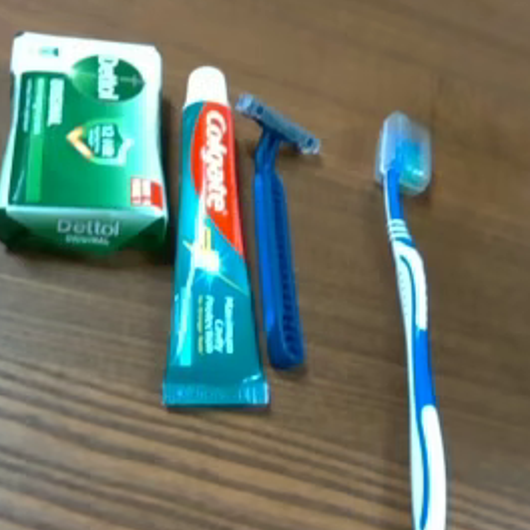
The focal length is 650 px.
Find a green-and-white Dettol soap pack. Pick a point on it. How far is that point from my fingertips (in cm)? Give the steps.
Where the fingertips would meet: pixel (279, 475), depth ≈ 9.5 cm
Green-and-white Dettol soap pack: pixel (79, 201), depth ≈ 21.4 cm
Ahead = object depth - fingertip depth = 21.4 - 9.5 = 11.9 cm
Right of the fingertips ≈ -6.7 cm
Down from the fingertips ≈ -4.8 cm
Distance = sqrt(ahead^2 + right^2 + down^2) = sqrt(11.9^2 + (-6.7)^2 + (-4.8)^2) = 14.5 cm
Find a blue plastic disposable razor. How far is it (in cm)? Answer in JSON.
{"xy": [280, 131], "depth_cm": 27.8}
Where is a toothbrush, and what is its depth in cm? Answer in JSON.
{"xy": [406, 139], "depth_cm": 29.9}
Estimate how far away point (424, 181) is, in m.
0.294
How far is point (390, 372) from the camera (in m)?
0.241
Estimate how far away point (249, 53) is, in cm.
32.2
